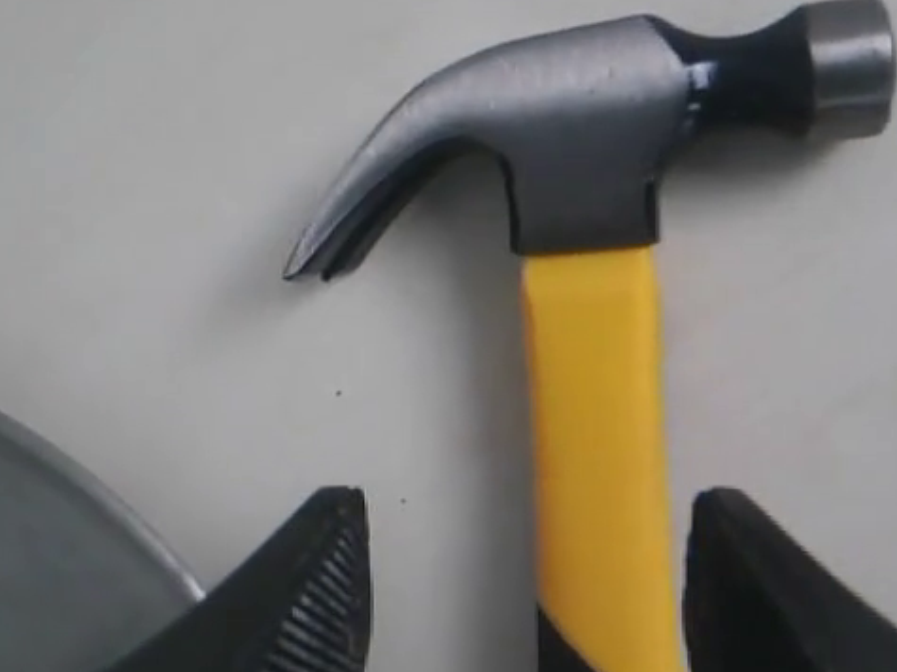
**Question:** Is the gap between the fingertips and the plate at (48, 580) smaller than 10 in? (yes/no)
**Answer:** Yes.

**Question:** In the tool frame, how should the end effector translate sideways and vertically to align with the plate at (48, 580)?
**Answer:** Left 4.2 in, then down 2.5 in.

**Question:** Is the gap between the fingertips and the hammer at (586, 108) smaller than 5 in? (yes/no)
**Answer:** Yes.

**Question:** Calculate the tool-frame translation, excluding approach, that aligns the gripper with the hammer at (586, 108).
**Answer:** Right 0.4 in, then up 1.9 in.

